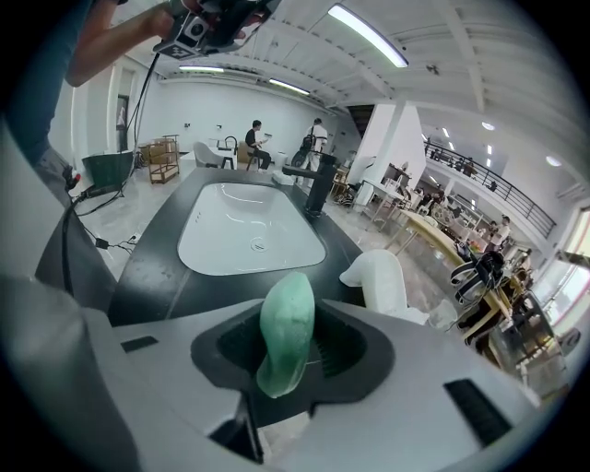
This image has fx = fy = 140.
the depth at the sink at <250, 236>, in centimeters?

~46.4 centimeters

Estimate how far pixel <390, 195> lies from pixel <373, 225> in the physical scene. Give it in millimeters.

~829 millimeters

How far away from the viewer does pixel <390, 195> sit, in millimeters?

~1993 millimeters

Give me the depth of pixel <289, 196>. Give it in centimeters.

~51.1 centimeters

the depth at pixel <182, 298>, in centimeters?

~13.2 centimeters

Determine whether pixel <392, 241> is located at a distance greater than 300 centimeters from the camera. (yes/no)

No

